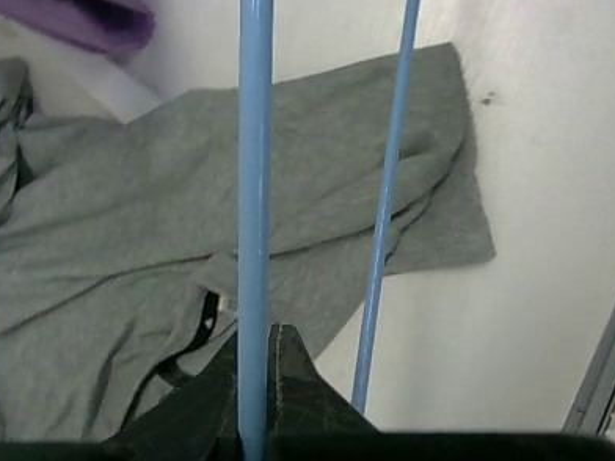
Operator: t-shirt visible? Return a boolean.
Robot: true
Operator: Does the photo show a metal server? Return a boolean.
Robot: false
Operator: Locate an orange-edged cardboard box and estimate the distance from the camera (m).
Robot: I can't find the orange-edged cardboard box in this picture.
Operator: What's the camera's distance to pixel column 36, row 290 (m)? Reply in plain English.
Robot: Roughly 0.477 meters from the viewpoint.
